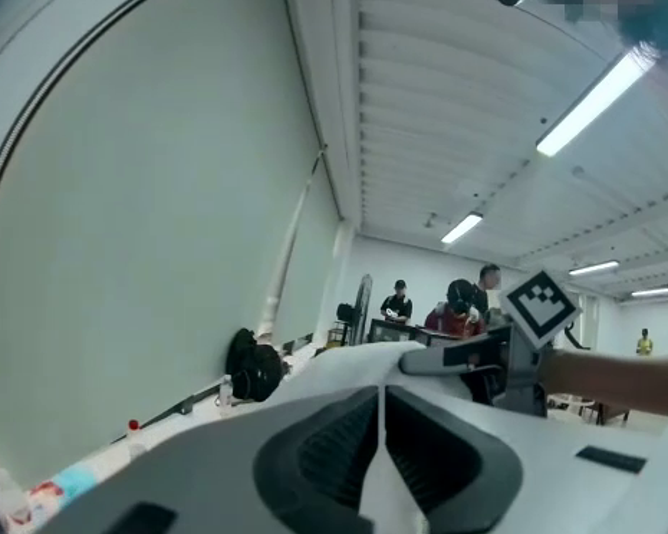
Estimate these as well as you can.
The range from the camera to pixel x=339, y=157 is 7.2 ft.
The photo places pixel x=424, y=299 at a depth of 12.0 ft.
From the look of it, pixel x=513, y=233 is 9.0 ft from the camera.
